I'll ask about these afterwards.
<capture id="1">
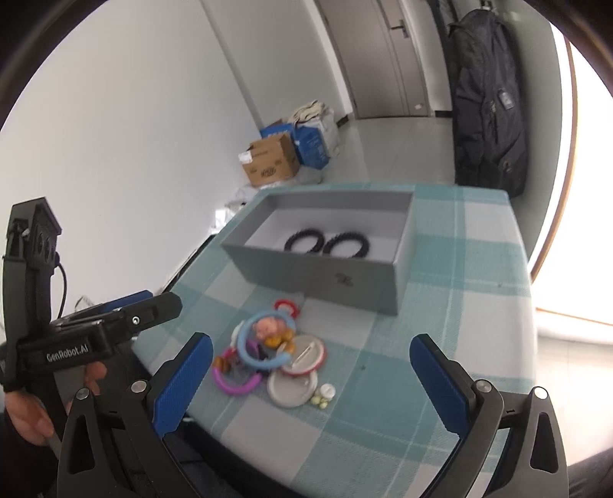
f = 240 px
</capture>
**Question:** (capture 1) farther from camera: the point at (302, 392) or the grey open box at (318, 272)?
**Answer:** The grey open box at (318, 272).

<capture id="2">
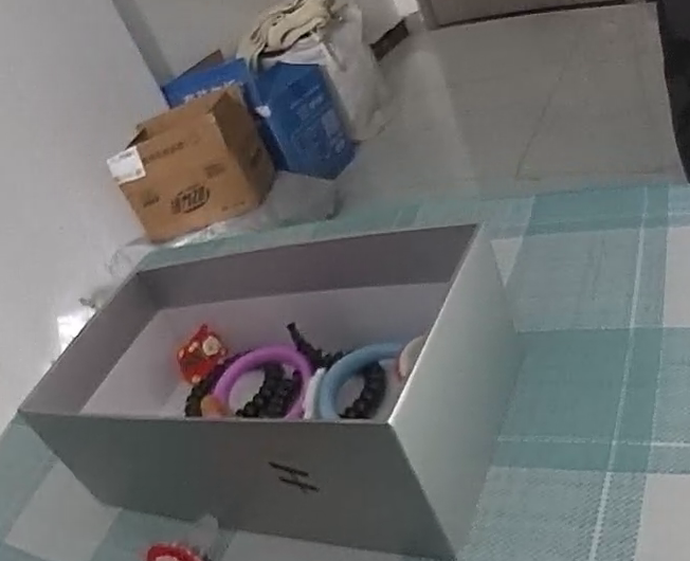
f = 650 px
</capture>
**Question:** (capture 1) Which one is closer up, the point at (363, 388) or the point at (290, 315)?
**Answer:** The point at (363, 388).

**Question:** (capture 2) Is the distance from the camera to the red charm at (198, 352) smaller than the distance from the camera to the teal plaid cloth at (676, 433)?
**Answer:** No.

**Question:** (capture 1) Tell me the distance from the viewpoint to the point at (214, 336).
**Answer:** Approx. 0.234 m.

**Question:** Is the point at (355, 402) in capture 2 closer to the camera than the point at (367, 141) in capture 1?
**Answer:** Yes.

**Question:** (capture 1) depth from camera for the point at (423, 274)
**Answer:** Approx. 0.208 m.

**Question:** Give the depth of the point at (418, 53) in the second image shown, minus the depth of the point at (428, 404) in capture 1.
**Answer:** 2.205 m.

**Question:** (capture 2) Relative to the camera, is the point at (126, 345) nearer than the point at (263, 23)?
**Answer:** Yes.

